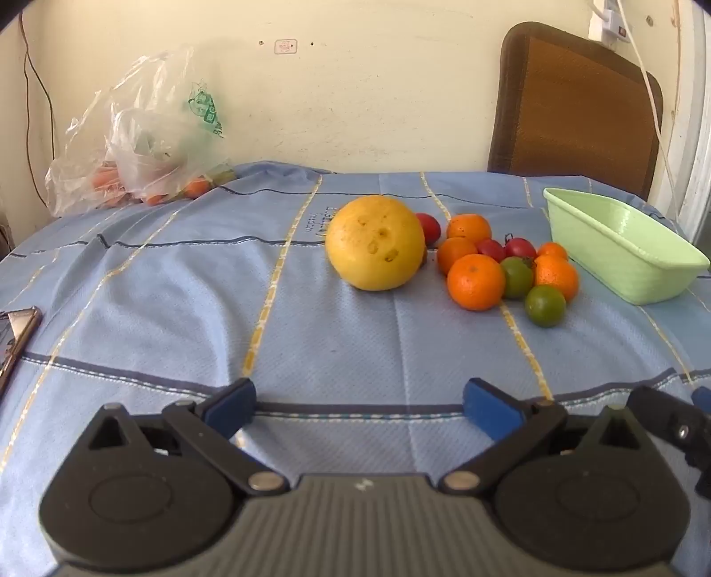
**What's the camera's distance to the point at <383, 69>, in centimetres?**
39.3

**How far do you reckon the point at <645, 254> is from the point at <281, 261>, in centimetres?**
28.6

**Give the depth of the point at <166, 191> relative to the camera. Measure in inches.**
14.4

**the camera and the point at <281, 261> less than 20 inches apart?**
Yes

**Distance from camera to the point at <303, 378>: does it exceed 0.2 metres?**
No

